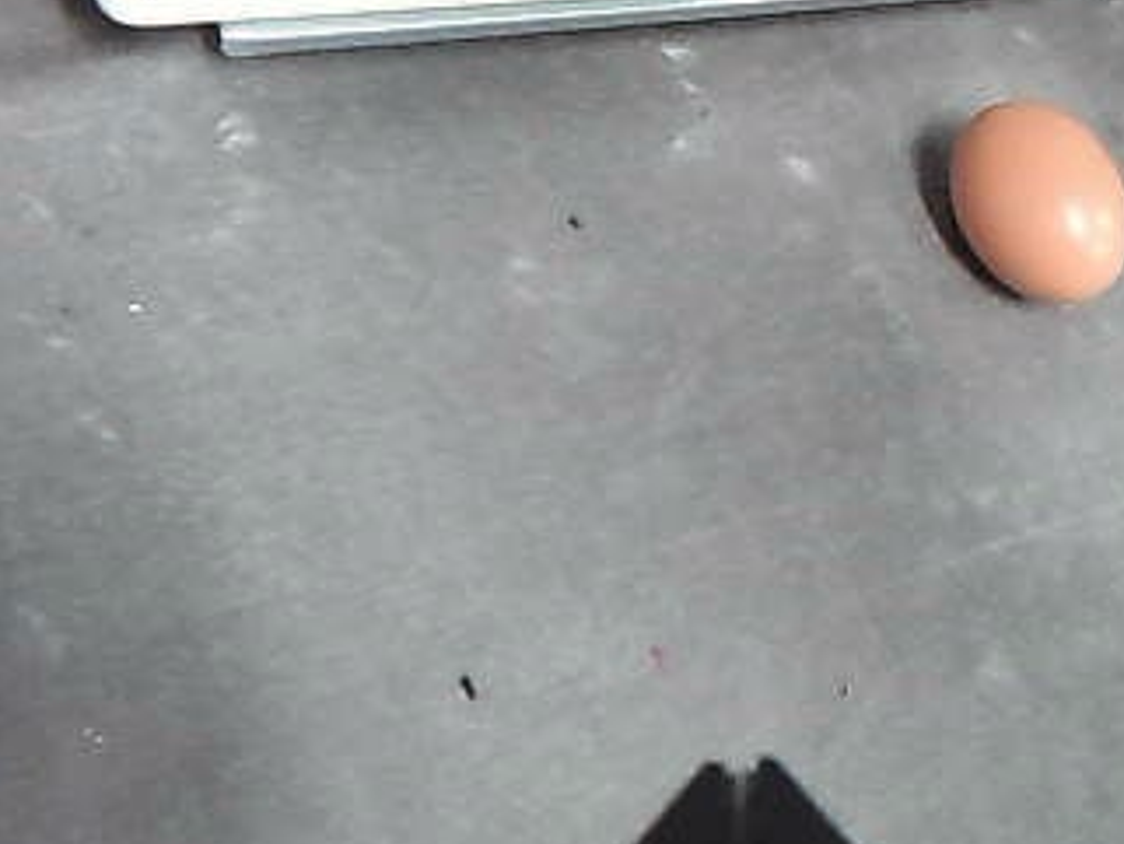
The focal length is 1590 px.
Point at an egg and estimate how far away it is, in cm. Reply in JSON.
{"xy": [1041, 201], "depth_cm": 42.5}
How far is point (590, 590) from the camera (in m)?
0.35
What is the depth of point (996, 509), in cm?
40.6
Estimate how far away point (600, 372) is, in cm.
37.3
